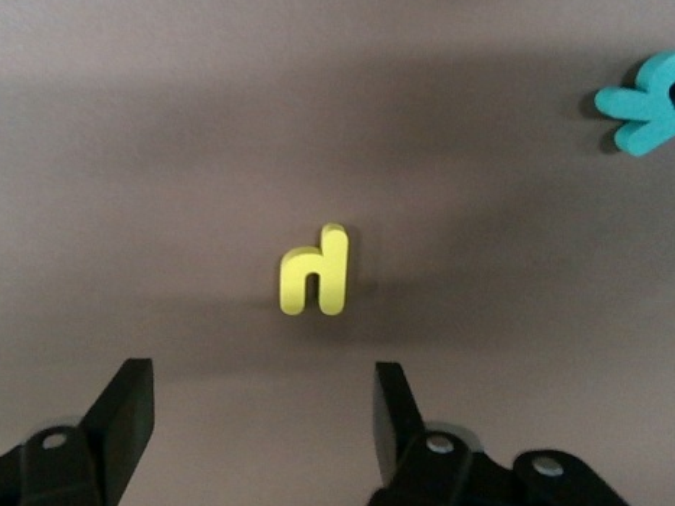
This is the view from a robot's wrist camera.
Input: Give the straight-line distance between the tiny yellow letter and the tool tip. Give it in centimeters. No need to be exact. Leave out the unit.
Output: 5
